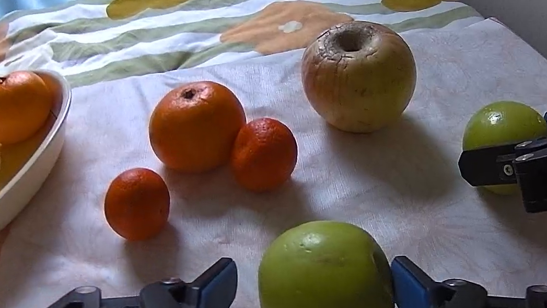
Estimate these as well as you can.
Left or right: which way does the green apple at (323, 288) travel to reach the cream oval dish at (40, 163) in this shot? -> left
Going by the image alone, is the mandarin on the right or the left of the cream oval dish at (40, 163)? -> right
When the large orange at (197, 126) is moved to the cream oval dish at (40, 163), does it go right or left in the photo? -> left
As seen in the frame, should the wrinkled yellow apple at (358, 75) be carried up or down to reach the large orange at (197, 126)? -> down
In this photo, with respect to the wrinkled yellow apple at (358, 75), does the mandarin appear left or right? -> left
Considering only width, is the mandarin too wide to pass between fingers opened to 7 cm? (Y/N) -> N
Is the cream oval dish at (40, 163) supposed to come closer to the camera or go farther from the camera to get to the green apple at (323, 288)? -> closer
